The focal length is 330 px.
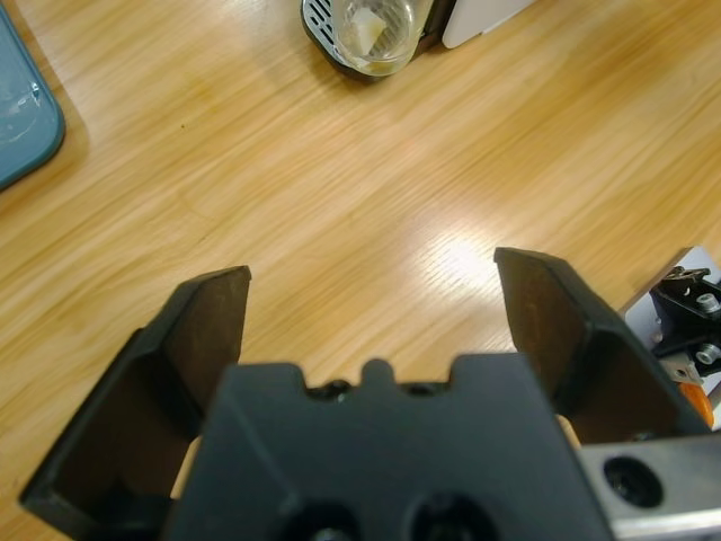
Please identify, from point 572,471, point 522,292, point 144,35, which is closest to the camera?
point 572,471

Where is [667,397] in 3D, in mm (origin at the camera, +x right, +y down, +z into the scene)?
(55, 19, 60)

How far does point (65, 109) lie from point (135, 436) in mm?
310

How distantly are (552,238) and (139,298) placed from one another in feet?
1.111

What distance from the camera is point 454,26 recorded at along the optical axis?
0.259 metres

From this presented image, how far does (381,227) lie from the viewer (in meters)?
0.275

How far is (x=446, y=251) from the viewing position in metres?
0.280

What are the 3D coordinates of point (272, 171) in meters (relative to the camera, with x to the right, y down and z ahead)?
(-0.077, -0.096, 0.267)

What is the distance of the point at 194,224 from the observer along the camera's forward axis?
0.847ft

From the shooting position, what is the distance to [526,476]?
0.138 feet

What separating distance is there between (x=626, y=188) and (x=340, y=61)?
0.273 meters

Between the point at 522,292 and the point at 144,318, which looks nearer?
the point at 522,292

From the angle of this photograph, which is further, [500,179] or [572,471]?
[500,179]

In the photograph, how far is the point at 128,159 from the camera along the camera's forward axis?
0.255 metres

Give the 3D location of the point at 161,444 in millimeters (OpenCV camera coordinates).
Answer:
(-48, 35, 77)

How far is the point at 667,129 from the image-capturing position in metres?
0.311

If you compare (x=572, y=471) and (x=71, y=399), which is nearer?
(x=572, y=471)

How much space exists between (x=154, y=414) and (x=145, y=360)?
14 millimetres

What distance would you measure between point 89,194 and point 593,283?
41.6 cm

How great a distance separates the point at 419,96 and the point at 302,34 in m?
0.109

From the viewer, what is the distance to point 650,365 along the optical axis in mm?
65

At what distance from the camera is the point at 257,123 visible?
268mm

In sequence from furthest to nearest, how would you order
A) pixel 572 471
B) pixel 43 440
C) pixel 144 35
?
pixel 144 35 > pixel 43 440 > pixel 572 471
